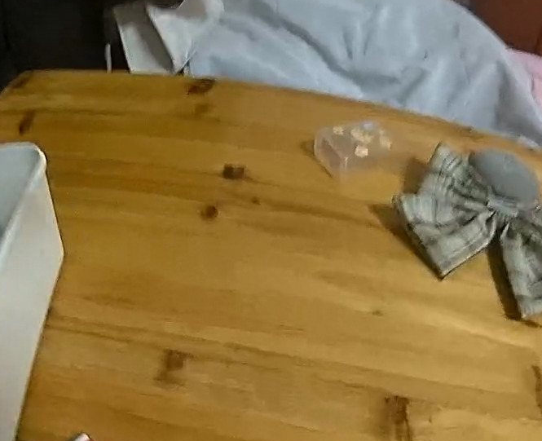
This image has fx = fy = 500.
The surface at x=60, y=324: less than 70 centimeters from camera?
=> Yes.
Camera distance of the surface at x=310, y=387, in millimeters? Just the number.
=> 286
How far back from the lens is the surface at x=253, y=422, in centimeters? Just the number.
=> 26.7
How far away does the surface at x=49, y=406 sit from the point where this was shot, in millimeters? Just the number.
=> 263
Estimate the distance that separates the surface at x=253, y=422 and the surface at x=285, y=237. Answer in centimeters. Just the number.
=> 14.6
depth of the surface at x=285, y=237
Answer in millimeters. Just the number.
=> 371
